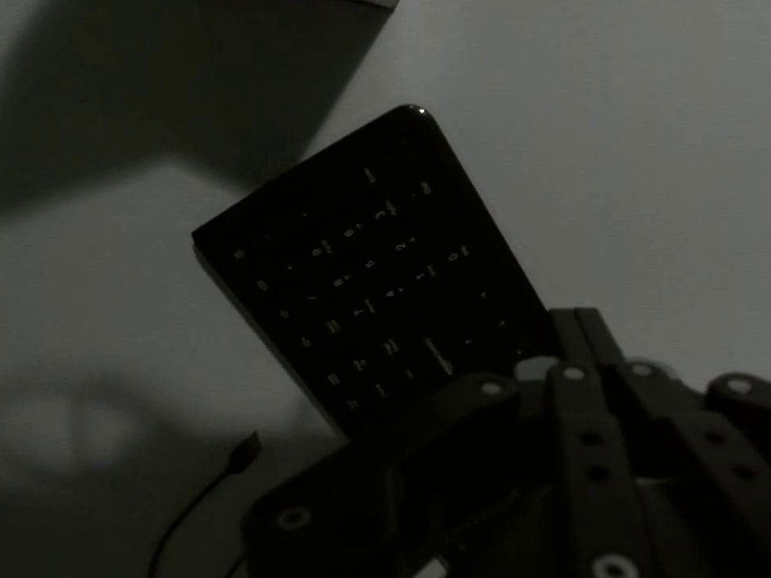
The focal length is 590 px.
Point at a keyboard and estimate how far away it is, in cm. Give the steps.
Location: (377, 268)
Edge pixels: (271, 350), (492, 220)
Apparent size = sqrt((492 - 271)^2 + (350 - 220)^2) = 256 px
Real size ≈ 13.9 cm
Depth = focal length * real size / apparent size = 590 * 13.9 / 256 = 32.0 cm
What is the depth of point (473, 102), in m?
0.289
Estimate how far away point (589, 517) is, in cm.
7.8
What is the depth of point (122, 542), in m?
0.425
